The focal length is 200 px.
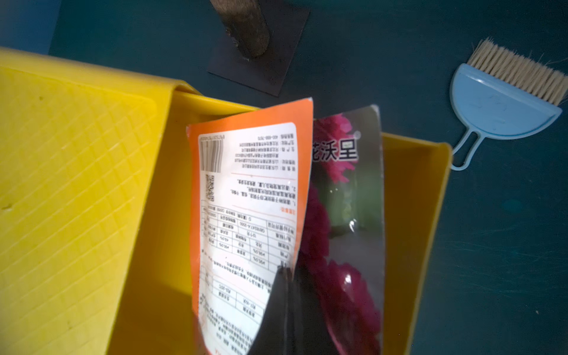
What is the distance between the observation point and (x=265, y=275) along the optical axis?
97 mm

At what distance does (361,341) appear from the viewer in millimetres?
82

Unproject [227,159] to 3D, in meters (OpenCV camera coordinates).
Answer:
(-0.033, -0.006, 0.117)

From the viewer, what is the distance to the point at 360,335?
8.2 centimetres

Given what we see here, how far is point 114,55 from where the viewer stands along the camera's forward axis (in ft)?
1.35

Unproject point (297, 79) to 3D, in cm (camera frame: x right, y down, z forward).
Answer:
(2.3, -13.6, 32.5)

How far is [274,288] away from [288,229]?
2.4 centimetres

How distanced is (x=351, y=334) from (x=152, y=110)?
140mm

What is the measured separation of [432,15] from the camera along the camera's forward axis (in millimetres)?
290

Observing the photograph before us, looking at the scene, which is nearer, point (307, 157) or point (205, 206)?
point (307, 157)

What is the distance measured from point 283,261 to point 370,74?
0.30 metres

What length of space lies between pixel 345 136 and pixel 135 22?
53.2 centimetres

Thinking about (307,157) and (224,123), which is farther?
(224,123)

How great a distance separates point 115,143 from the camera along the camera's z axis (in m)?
0.11

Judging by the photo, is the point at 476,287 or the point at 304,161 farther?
the point at 476,287

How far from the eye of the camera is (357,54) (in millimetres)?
308

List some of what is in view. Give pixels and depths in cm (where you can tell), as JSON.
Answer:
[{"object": "dark base plate", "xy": [261, 61], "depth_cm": 34.0}, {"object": "orange-bordered seed bag", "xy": [246, 200], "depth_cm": 10.9}, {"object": "pale blue brush", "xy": [497, 101], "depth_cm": 26.0}, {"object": "magenta-flower seed bag", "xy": [345, 215]}]

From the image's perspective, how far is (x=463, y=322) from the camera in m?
0.25
